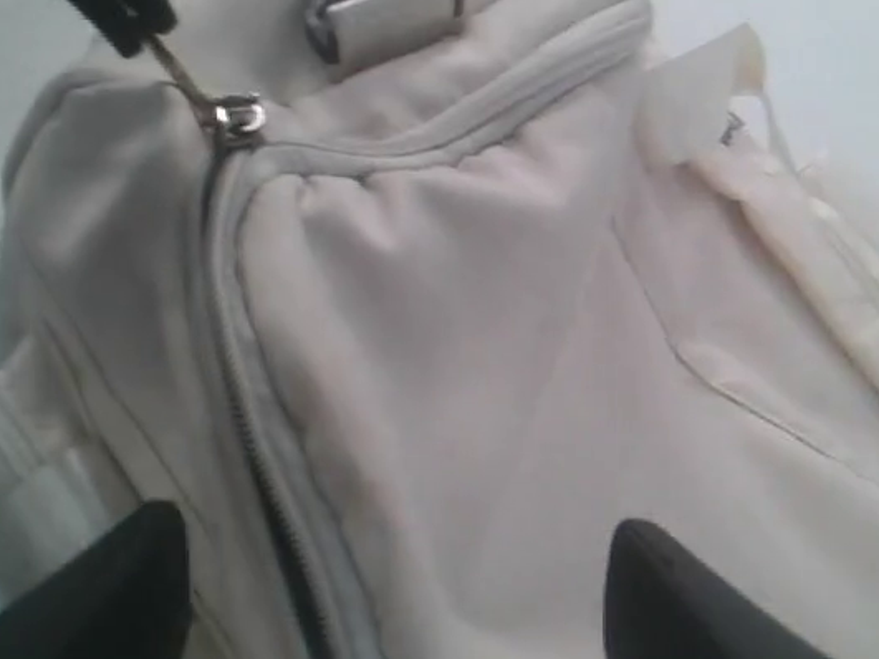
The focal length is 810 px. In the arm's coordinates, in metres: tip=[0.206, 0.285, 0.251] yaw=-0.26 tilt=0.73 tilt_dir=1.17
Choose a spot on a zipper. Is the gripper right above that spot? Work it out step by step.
Zipper: pixel (275, 524)
Spot straight below the gripper: (362, 601)
Gap right in the image ≈ -0.018 m
Gap up in the image ≈ 0.015 m
Image right, in the arm's axes = (cos(yaw), sin(yaw)) = (cos(-0.26), sin(-0.26)) = (0.966, -0.257)
Image up, in the arm's axes = (-sin(yaw), cos(yaw)) = (0.257, 0.966)
Move = gap right * image right + gap up * image up = -0.018 * (0.966, -0.257) + 0.015 * (0.257, 0.966) = (-0.014, 0.019) m
New position = tip + move = (0.206, 0.285) + (-0.014, 0.019) = (0.192, 0.304) m
Length of the move = sqrt((-0.014)^2 + 0.019^2) = 0.024 m
Lined up (within 0.02 m)? 0.024 >= 0.02, so no
